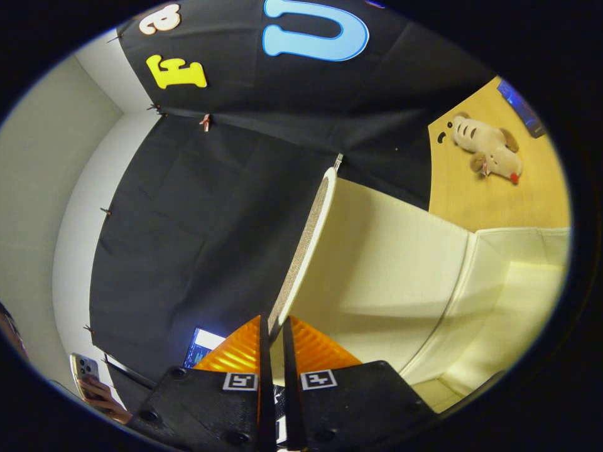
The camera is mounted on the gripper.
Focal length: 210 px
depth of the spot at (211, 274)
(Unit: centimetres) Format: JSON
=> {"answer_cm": 82.8}
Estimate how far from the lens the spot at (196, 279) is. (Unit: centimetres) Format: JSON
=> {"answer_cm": 81.9}
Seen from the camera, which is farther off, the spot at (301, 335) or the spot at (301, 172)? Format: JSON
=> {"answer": "spot at (301, 172)"}
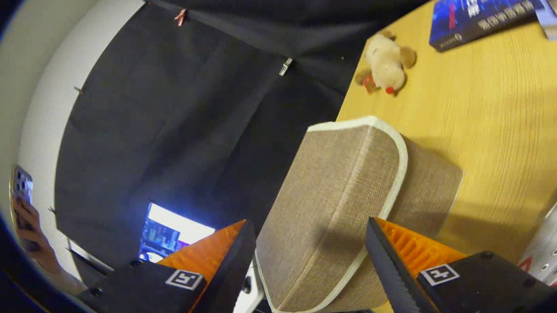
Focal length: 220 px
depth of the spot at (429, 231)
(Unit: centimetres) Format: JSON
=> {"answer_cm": 22.0}
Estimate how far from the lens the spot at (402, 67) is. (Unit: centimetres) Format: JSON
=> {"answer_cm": 43.5}
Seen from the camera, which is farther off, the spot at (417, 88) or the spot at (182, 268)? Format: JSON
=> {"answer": "spot at (417, 88)"}
